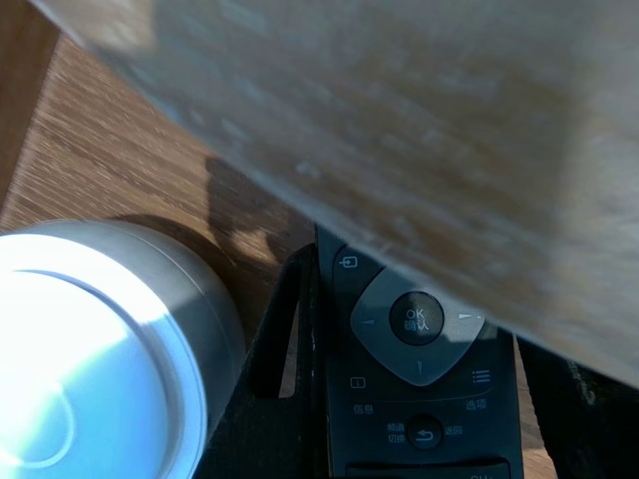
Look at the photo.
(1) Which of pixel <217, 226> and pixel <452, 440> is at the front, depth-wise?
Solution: pixel <452, 440>
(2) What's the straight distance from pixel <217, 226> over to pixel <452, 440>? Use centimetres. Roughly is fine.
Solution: 10
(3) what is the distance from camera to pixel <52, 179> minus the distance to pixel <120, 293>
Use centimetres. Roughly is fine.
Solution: 4
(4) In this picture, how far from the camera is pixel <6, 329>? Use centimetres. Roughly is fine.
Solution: 11
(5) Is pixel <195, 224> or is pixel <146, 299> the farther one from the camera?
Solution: pixel <195, 224>
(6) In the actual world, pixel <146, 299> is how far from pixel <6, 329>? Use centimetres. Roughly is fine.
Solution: 4
